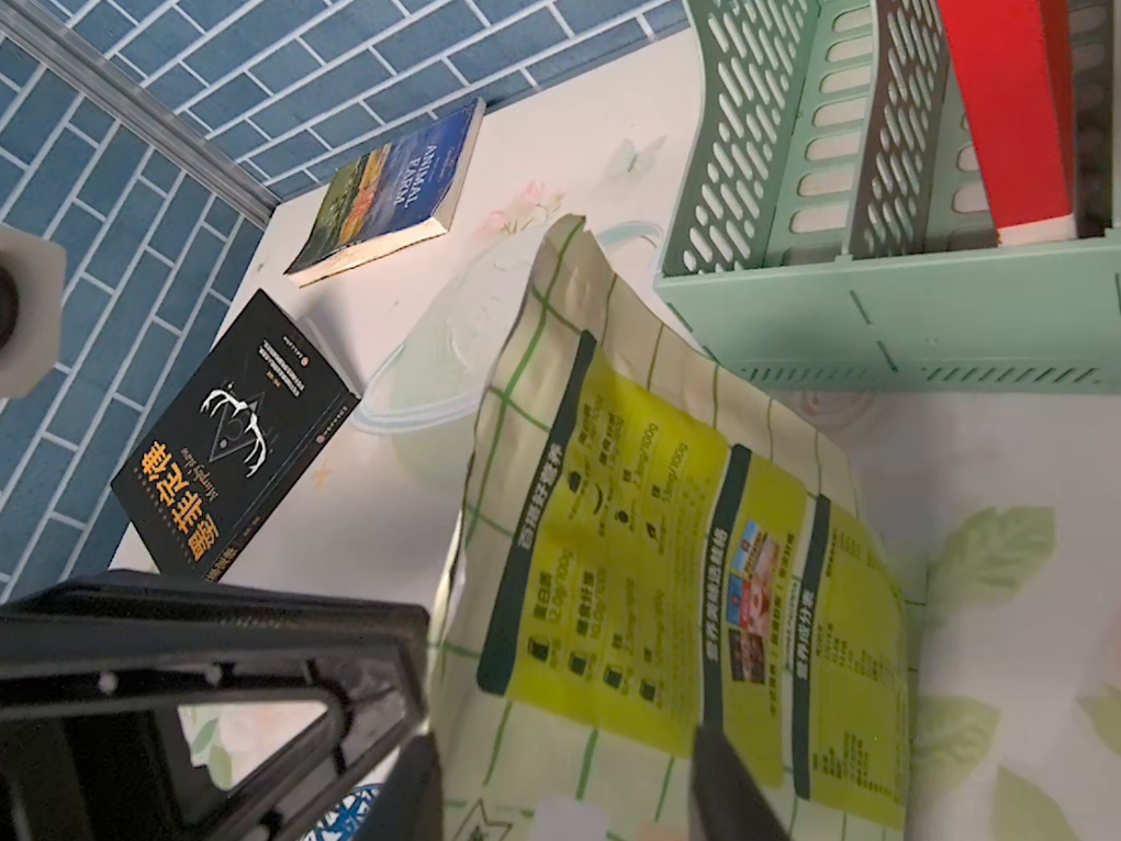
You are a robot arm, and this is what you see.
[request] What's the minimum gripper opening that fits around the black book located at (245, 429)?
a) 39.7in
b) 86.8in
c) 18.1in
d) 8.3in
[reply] d)
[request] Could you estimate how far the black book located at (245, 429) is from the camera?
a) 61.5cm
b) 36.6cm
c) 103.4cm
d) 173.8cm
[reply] a)
